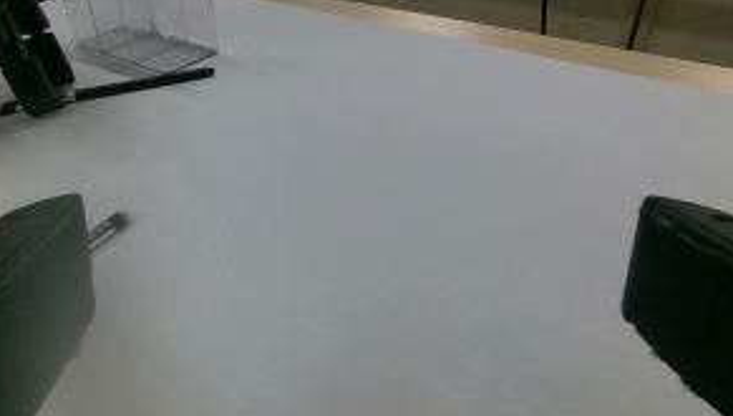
Q: From where this photo was taken, how far away is the surface at (633, 190)? (in metres) Tell me briefly.
A: Around 0.292 meters.
Q: The surface at (540, 349) to the surface at (265, 74), how far? (in metres) Tell me briefly.
A: Looks like 0.282 meters.
Q: Could you work out the distance between the surface at (633, 190) and the surface at (346, 109)? (in metres) Tell me briefly.
A: ~0.172 meters
